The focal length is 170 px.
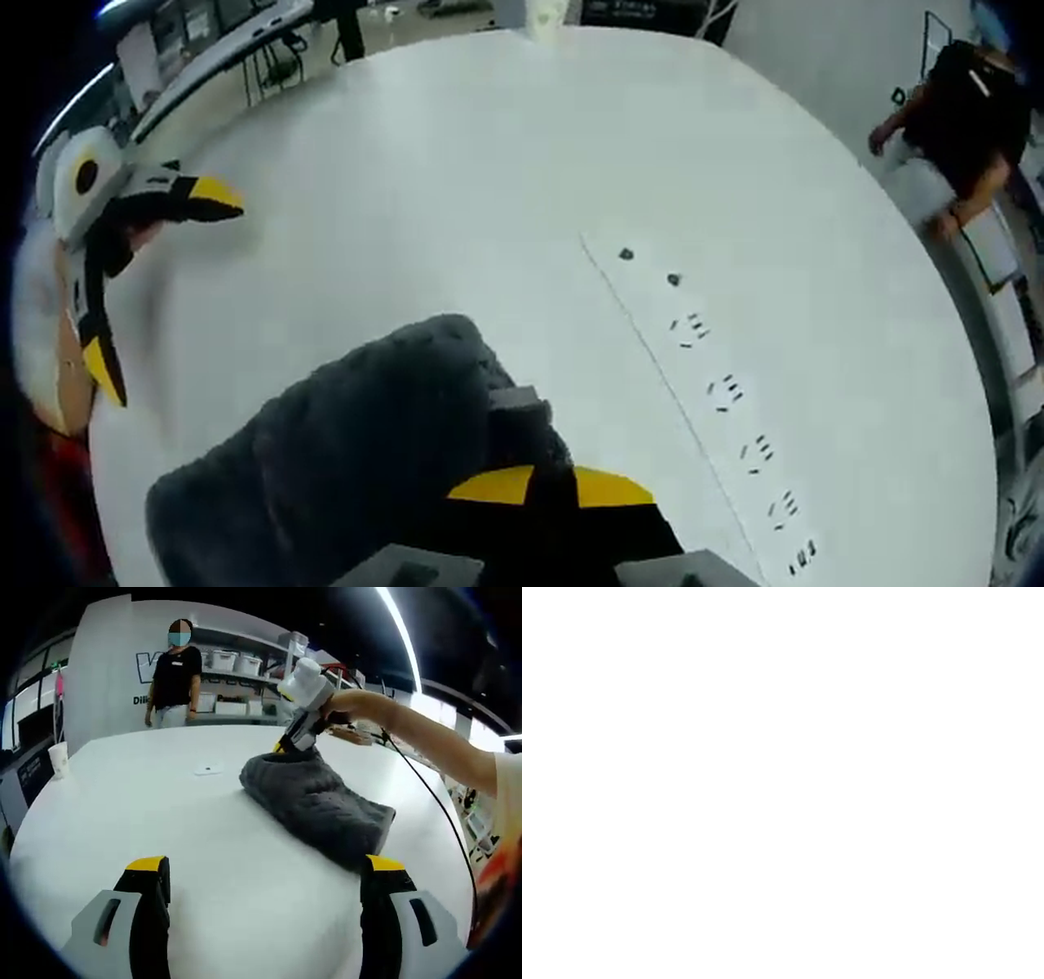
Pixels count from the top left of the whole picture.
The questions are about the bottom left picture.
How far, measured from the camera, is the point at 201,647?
1805mm

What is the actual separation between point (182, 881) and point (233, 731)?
29.39 inches

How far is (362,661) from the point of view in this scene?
10.932ft

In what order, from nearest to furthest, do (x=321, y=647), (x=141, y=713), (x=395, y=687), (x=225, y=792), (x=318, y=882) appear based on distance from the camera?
(x=318, y=882) < (x=225, y=792) < (x=141, y=713) < (x=321, y=647) < (x=395, y=687)

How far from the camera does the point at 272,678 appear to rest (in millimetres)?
2601

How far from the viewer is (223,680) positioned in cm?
231.0

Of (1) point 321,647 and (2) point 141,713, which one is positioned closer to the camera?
(2) point 141,713

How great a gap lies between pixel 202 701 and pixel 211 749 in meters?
1.874

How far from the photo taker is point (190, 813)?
0.224 m

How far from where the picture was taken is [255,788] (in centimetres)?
25.7

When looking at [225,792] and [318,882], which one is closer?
[318,882]

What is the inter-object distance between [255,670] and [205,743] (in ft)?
6.439

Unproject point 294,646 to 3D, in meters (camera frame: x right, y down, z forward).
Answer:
(0.469, -2.163, 2.097)

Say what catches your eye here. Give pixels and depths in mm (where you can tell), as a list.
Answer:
- folded dark grey towel (322, 803): 214 mm
- broad white table (163, 824): 191 mm
- white paper cup (58, 759)

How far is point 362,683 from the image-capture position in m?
4.359

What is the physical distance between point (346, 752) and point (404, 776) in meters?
0.299

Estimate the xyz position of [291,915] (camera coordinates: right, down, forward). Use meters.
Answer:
(0.023, 0.114, 0.115)

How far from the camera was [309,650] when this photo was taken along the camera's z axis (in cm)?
239.0
